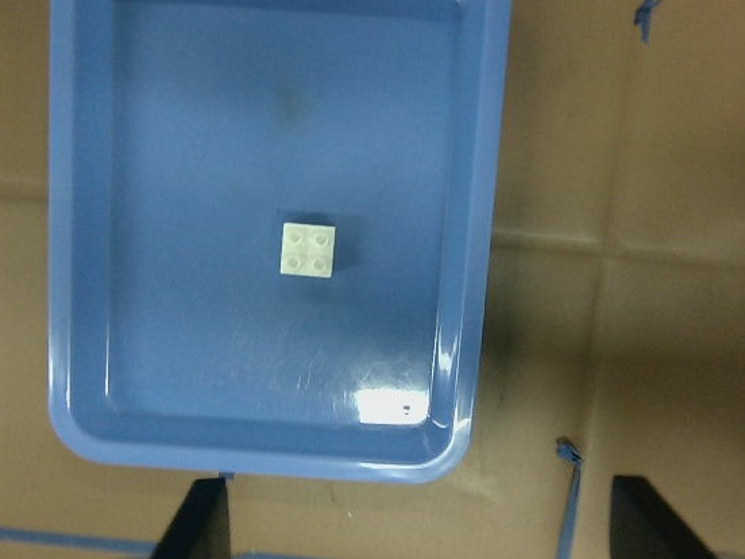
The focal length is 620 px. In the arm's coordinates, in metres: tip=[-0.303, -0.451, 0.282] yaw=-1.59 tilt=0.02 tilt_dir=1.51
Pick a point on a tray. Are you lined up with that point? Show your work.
Tray: at (68, 272)
Where the gripper would land: (399, 304)
Gap right in the picture ≈ -0.206 m
Gap up in the picture ≈ 0.028 m
Picture right, in the arm's axes = (cos(yaw), sin(yaw)) = (cos(-1.59), sin(-1.59)) = (-0.019, -1.000)
Picture up, in the arm's axes = (-sin(yaw), cos(yaw)) = (1.000, -0.019)
Move = gap right × picture right + gap up × picture up = -0.206 × (-0.019, -1.000) + 0.028 × (1.000, -0.019) = (0.032, 0.205) m
New position = tip + move = (-0.303, -0.451) + (0.032, 0.205) = (-0.271, -0.246) m
Distance to move = √(0.032² + 0.205²) = 0.207 m
Lined up (within 0.02 m)? 0.207 ≥ 0.02, so no
